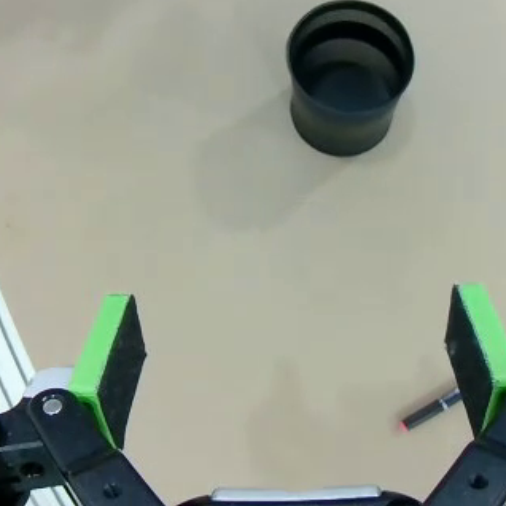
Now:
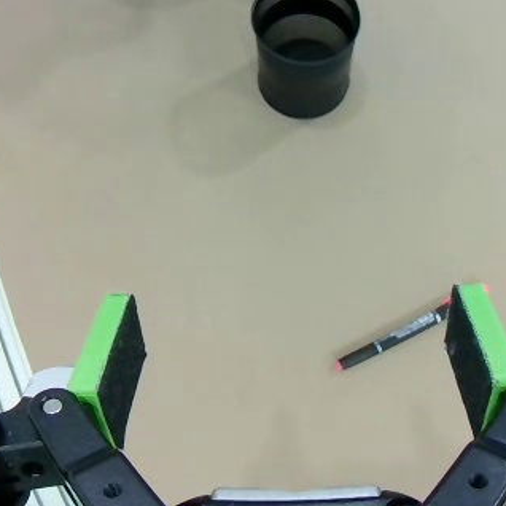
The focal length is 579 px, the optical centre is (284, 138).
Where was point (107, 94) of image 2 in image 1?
[121, 139]
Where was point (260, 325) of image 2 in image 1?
[316, 388]
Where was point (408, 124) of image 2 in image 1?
[460, 153]
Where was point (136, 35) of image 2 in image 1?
[146, 66]
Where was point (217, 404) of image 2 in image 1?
[277, 472]
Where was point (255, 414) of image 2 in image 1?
[318, 479]
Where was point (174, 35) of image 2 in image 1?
[190, 64]
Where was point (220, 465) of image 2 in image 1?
out of view
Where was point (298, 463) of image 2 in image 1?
out of view
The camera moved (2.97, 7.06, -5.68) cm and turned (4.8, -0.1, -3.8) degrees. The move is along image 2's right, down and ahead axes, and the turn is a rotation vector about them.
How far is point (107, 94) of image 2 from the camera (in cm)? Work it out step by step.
In image 1: (121, 139)
Lens distortion: too large to triangulate
Estimated depth ~ 51.6 cm
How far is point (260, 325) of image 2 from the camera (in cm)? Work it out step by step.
In image 1: (316, 388)
Lens distortion: too large to triangulate
Estimated depth ~ 43.8 cm
